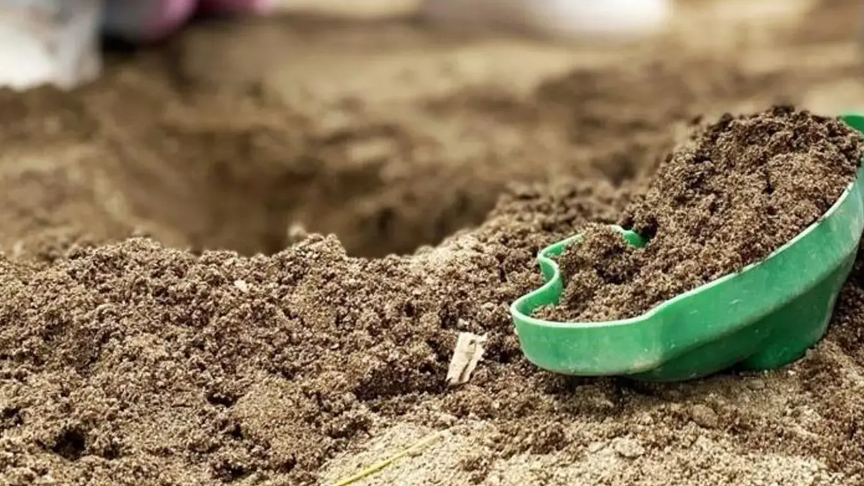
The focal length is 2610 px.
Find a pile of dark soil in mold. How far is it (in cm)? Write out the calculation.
Location: (714, 211)
Edges: (538, 315), (852, 129)
Size in pixels = sqrt((852 - 538)^2 + (315 - 129)^2) = 365 px
True size ≈ 11.6 cm
Depth = focal length * true size / size in pixels = 2610 * 11.6 / 365 = 82.9 cm
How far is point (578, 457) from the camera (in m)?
0.782
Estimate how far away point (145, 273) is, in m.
0.866
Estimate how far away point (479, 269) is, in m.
0.870
